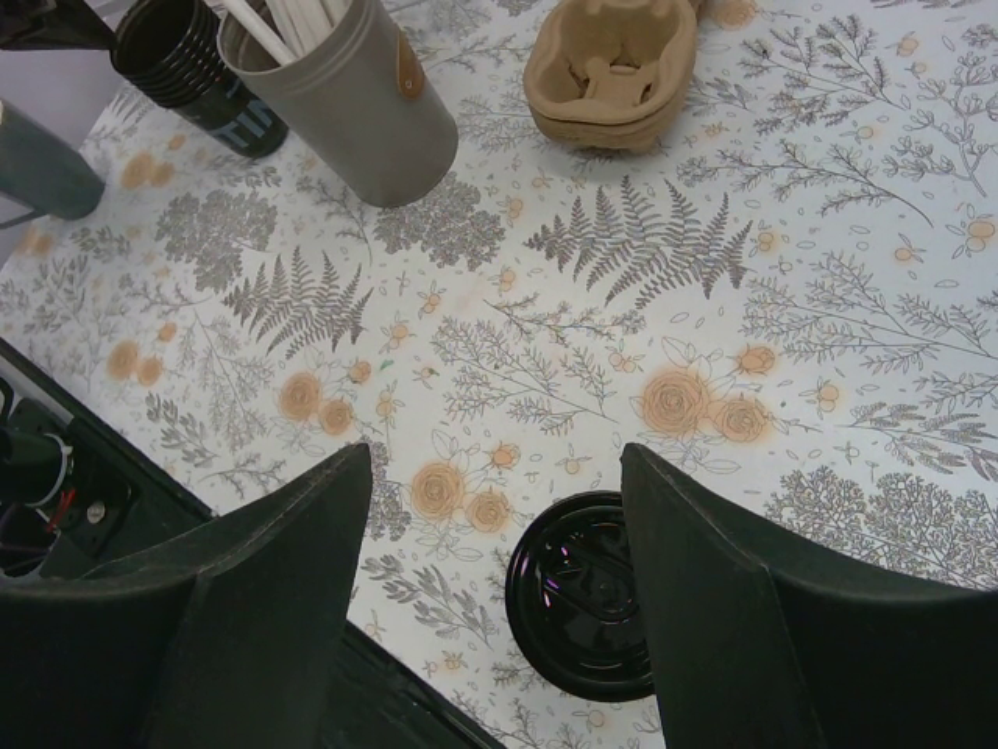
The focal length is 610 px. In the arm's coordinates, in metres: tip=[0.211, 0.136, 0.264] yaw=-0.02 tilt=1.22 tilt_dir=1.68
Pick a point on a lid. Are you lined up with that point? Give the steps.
Lid: at (573, 612)
Spot straight below the gripper: (607, 520)
Offset right in the picture ≈ -0.019 m
Offset up in the picture ≈ -0.040 m
Picture right, in the arm's axes = (cos(yaw), sin(yaw)) = (cos(-0.02), sin(-0.02)) = (1.000, -0.020)
Picture up, in the arm's axes = (-sin(yaw), cos(yaw)) = (0.020, 1.000)
Move = offset right * picture right + offset up * picture up = -0.019 * (1.000, -0.020) + (-0.040) * (0.020, 1.000) = (-0.020, -0.040) m
New position = tip + move = (0.211, 0.136) + (-0.020, -0.040) = (0.191, 0.096) m
Length of the move = sqrt((-0.020)^2 + (-0.040)^2) = 0.045 m
Lined up (within 0.02 m)? 0.045 >= 0.02, so no
